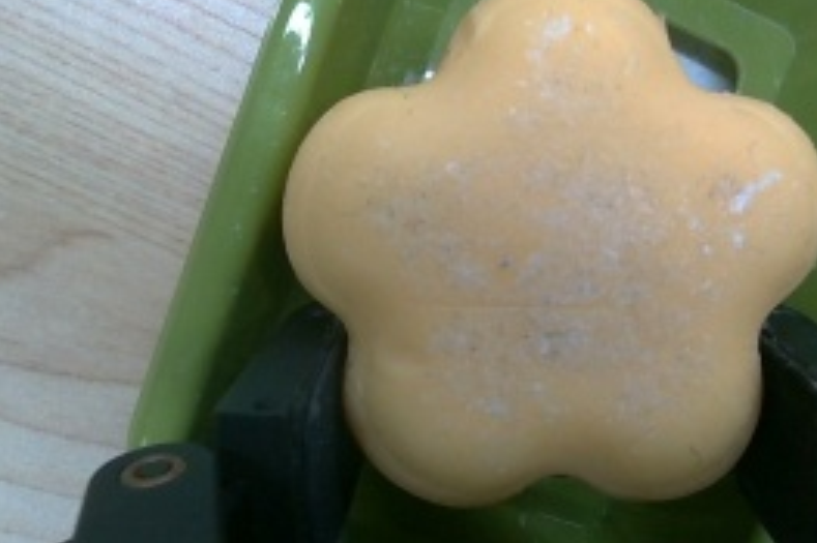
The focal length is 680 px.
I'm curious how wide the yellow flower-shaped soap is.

Approximately 5.9 cm.

